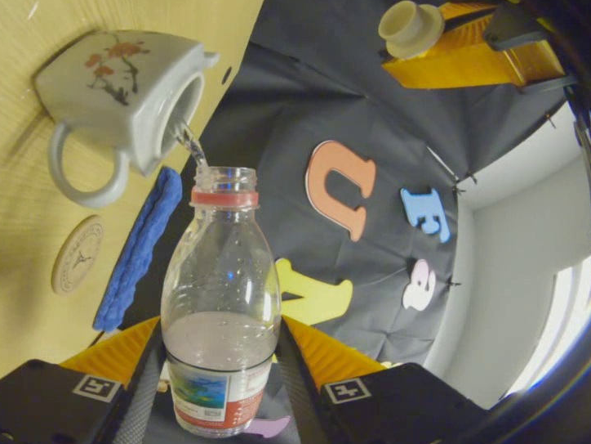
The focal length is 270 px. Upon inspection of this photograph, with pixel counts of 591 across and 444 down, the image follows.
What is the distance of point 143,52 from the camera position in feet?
0.23

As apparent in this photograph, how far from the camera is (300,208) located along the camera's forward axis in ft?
2.63

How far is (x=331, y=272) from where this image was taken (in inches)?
32.23

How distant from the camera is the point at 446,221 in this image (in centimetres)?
130.5

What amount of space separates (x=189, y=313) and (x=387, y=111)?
129.2 cm

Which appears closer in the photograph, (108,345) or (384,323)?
(108,345)

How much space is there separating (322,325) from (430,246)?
0.74 m

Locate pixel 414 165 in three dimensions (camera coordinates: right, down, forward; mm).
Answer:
(618, -300, 1208)

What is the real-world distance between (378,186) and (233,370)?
101.7 centimetres

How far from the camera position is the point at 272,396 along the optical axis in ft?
2.04

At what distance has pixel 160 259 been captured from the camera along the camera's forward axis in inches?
23.21

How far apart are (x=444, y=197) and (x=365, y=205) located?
0.73 m

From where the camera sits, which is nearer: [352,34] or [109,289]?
[109,289]

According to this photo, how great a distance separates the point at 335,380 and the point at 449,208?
5.132ft

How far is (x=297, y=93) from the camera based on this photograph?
0.91 meters

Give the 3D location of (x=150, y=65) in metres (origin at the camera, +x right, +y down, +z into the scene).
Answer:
(-0.050, -0.067, 0.070)

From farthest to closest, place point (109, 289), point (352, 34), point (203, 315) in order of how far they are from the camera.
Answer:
point (352, 34) → point (109, 289) → point (203, 315)

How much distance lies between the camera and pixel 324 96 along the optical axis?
3.193 feet

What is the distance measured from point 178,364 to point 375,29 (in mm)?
1017

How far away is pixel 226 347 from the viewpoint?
10.3 centimetres

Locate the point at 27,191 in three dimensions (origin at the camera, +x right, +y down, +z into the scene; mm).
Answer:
(-145, -17, 86)

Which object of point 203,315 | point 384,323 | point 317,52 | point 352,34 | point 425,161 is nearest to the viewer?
point 203,315

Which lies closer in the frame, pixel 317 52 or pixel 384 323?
pixel 317 52
